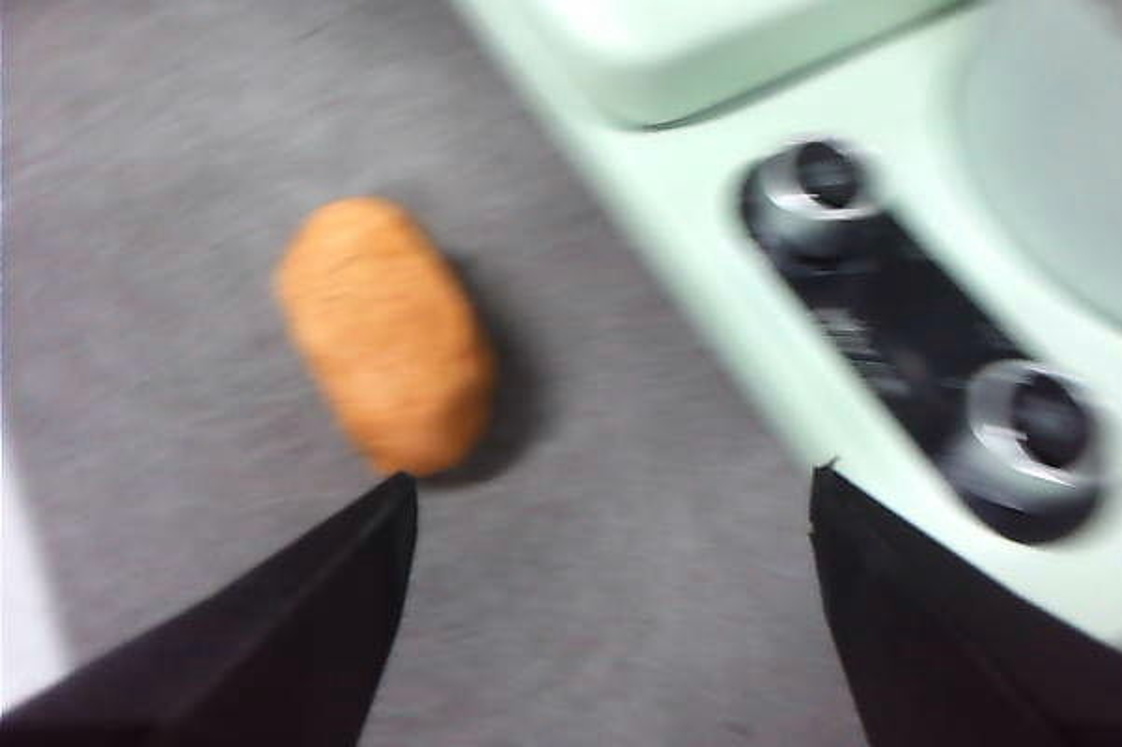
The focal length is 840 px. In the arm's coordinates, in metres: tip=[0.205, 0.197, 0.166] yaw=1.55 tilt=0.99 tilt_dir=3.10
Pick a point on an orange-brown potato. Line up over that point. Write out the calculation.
Orange-brown potato: pixel (385, 331)
Going straight down, the gripper lands at: (597, 695)
Error right in the image ≈ -0.065 m
Error up in the image ≈ 0.088 m
Image right, in the arm's axes = (cos(yaw), sin(yaw)) = (cos(1.55), sin(1.55)) = (0.021, 1.000)
Image up, in the arm's axes = (-sin(yaw), cos(yaw)) = (-1.000, 0.021)
Move = error right × image right + error up × image up = -0.065 × (0.021, 1.000) + 0.088 × (-1.000, 0.021) = (-0.089, -0.063) m
Goal = tip + move = (0.205, 0.197) + (-0.089, -0.063) = (0.116, 0.134) m
Length of the move = √((-0.089)² + (-0.063)²) = 0.109 m
Lined up to begin with (within 0.02 m)? 0.109 ≥ 0.02, so no
